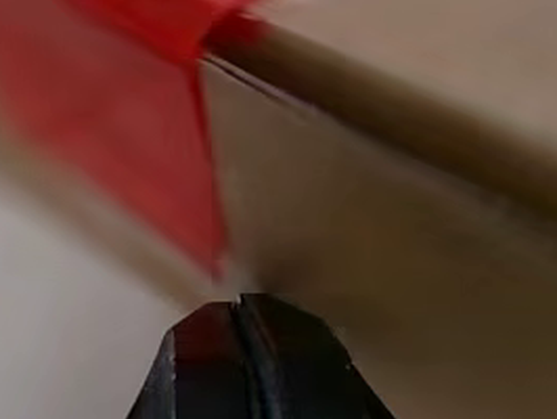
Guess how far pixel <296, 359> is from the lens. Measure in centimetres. 7.1cm.
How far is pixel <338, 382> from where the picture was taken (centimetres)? 7.0cm.
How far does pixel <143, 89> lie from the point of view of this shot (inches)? 3.3in.
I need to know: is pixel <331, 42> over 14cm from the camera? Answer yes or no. No.
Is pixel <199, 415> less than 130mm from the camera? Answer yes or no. Yes.
